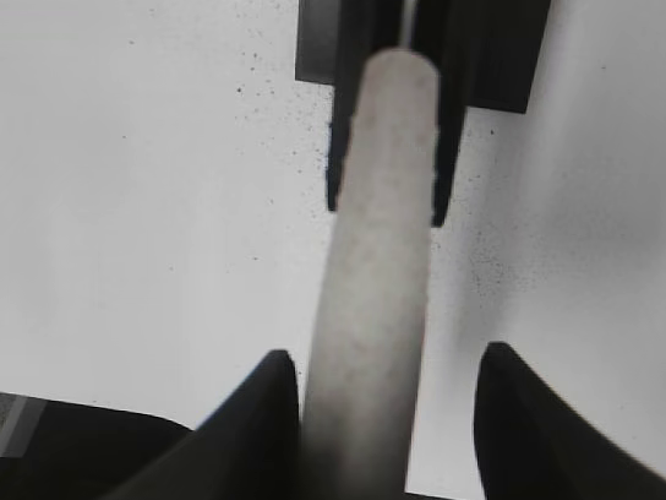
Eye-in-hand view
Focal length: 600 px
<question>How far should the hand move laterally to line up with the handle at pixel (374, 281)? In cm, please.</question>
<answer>0.2 left</answer>
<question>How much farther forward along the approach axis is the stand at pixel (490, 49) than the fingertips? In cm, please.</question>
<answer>10.2</answer>
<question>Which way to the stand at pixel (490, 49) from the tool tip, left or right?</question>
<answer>right</answer>
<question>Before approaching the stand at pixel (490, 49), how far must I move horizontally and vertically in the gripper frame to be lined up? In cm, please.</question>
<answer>3.4 right, 5.8 up</answer>
